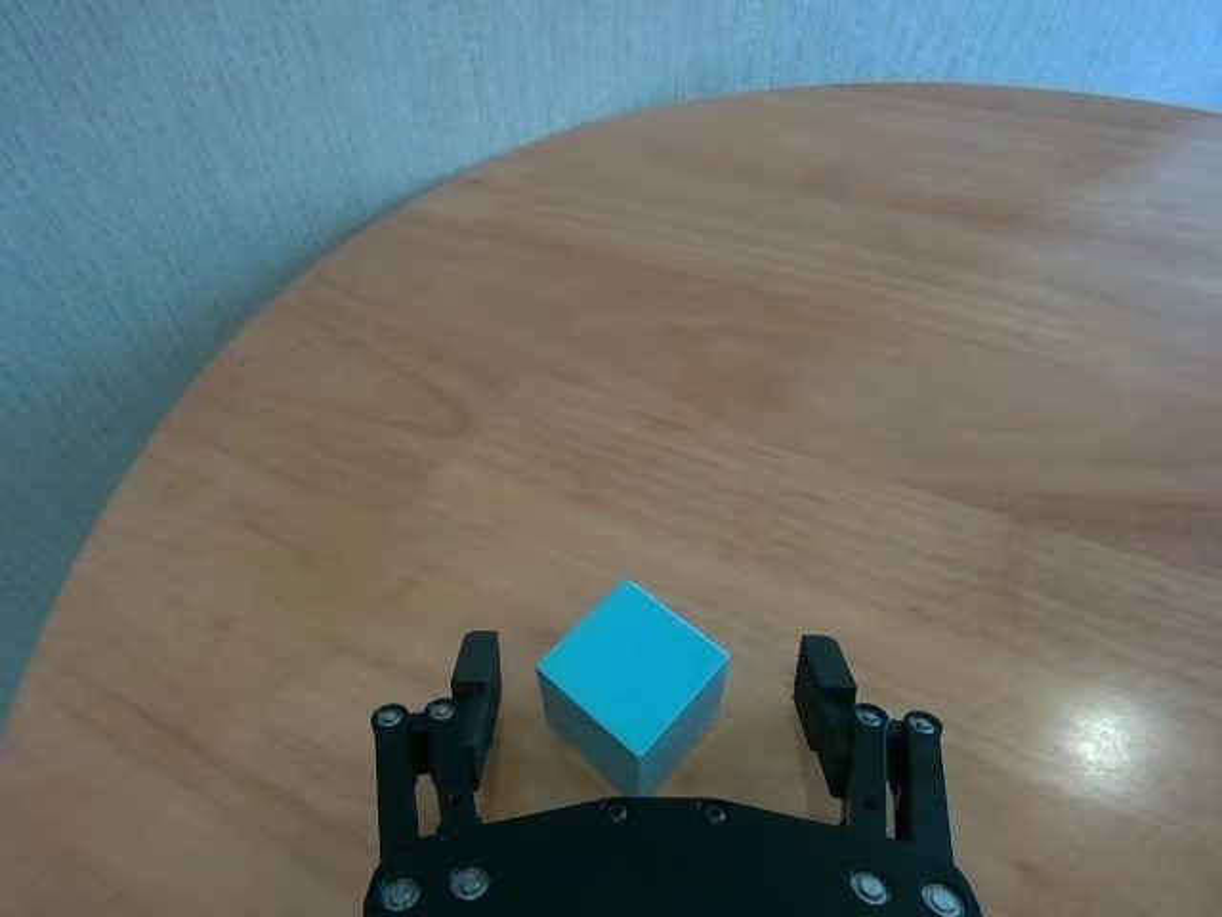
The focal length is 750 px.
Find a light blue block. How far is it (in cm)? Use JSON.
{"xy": [632, 684], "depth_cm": 15.6}
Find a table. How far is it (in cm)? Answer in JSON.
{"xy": [764, 342], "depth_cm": 27.3}
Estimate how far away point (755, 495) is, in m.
0.226
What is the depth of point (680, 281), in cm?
29.9
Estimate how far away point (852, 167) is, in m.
0.352
